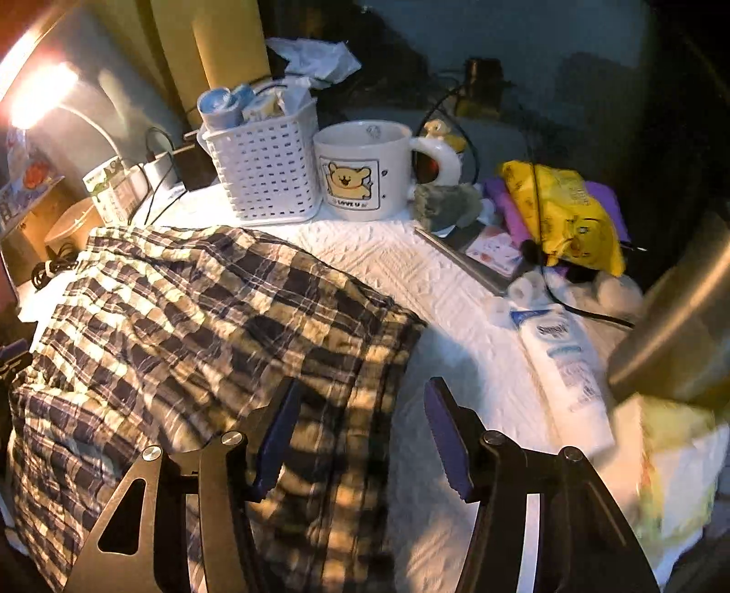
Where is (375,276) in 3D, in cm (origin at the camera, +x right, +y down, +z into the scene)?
(1.0, -2.7, 21.9)

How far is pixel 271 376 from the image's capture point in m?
0.148

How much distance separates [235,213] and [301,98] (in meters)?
0.136

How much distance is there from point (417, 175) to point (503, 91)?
37.1cm

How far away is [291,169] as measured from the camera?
0.733 ft

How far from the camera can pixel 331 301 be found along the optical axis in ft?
0.570

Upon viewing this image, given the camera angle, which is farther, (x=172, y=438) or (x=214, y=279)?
(x=214, y=279)

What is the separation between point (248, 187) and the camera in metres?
0.236

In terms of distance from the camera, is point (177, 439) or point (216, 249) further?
point (216, 249)

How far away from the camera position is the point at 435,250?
0.231 m

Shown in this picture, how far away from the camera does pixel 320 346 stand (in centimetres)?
15.8

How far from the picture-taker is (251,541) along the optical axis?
43 mm

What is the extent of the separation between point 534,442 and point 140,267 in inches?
14.34

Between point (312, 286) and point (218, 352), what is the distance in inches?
2.90

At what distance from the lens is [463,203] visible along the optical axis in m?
0.220

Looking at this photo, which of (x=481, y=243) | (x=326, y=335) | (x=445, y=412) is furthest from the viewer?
(x=481, y=243)

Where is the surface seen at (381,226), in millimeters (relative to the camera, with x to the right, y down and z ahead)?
(18, -79, 256)
